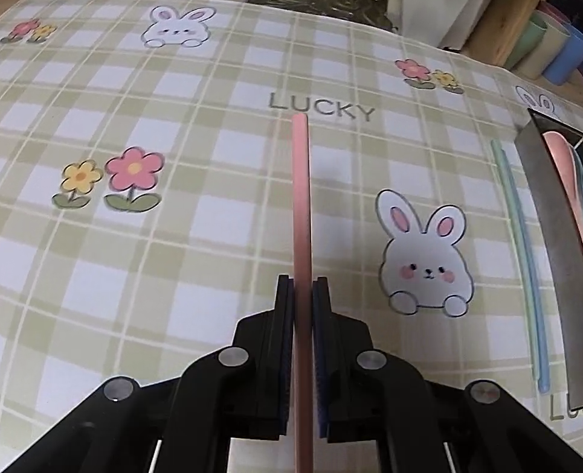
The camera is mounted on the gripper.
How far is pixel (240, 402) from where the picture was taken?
~3.0 inches

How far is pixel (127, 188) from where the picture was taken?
~9.0 inches

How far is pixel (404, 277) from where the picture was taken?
~9.1 inches

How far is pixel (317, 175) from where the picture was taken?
~10.3 inches

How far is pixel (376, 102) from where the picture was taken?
~12.5 inches

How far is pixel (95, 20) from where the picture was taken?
~12.7 inches

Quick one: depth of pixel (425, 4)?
~15.0 inches

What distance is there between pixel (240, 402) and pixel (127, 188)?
~7.7 inches

